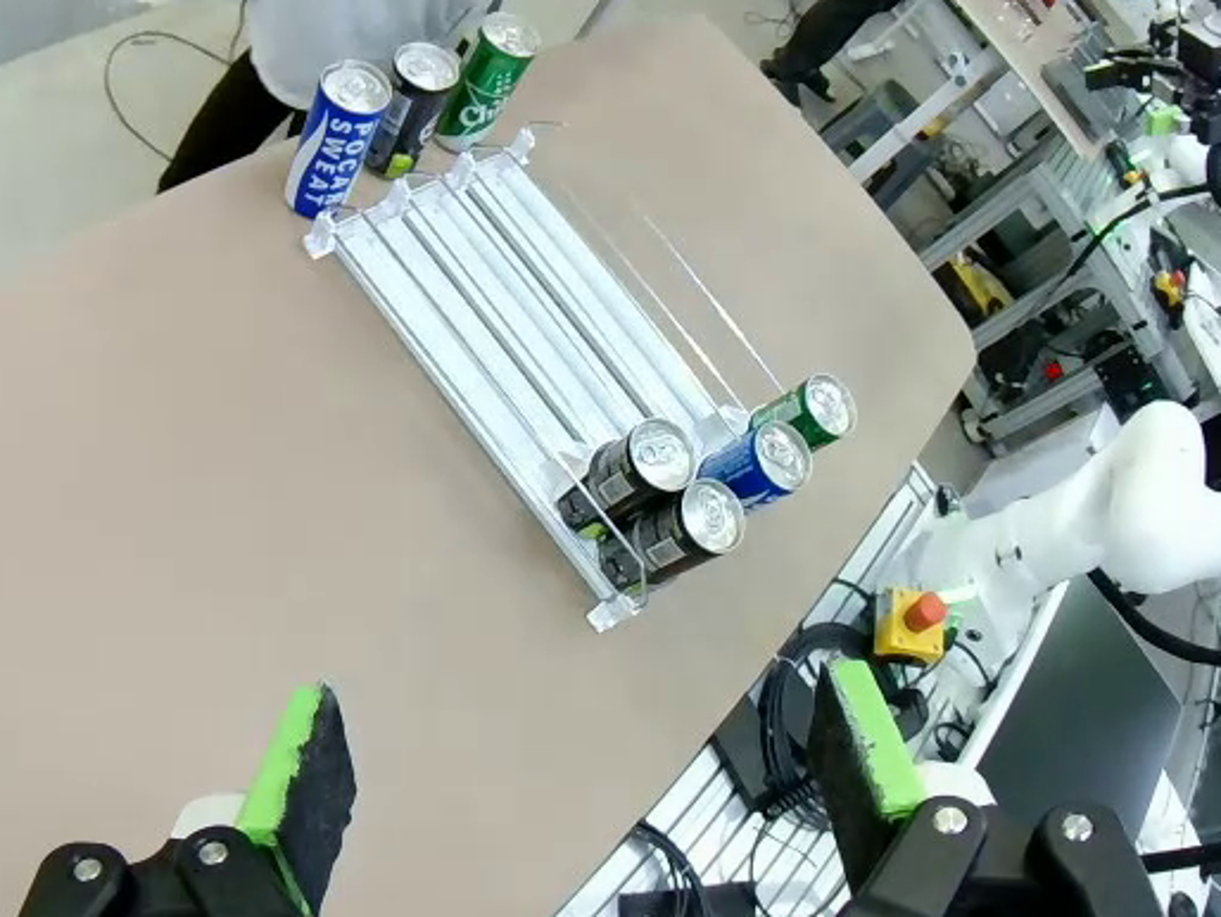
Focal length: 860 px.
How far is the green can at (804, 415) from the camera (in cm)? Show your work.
Physical size ≈ 4.7 cm
Opposite edges: (790, 392), (822, 445)
Size in pixels = √((822 − 790)² + (445 − 392)²) = 62 px
Depth = focal length × physical size ÷ size in pixels = 860 × 4.7 ÷ 62 = 65.2 cm
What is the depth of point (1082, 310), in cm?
231.8
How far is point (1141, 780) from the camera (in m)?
0.981
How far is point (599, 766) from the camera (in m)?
0.597
